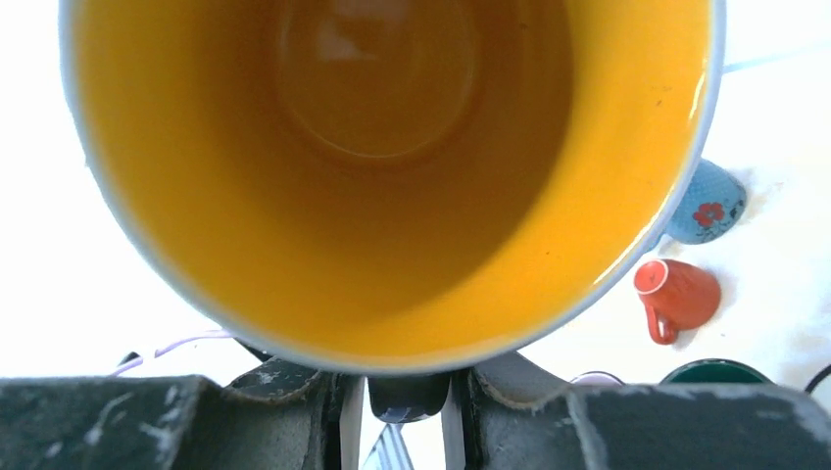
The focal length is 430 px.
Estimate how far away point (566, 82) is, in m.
0.100
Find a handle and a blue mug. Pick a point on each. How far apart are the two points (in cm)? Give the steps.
Handle: at (661, 332), depth ≈ 40.0 cm
Blue mug: at (708, 212), depth ≈ 40.6 cm
Offset across the image ≈ 12.4 cm
Depth offset = 40.6 − 40.0 = 0.6 cm
Straight-line distance = √(offset across the image² + depth offset²) = √(12.4² + 0.6²) = 12.4 cm
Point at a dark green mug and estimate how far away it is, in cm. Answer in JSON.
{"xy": [708, 371], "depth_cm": 28.2}
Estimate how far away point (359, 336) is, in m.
0.072
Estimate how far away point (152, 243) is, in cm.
6.3
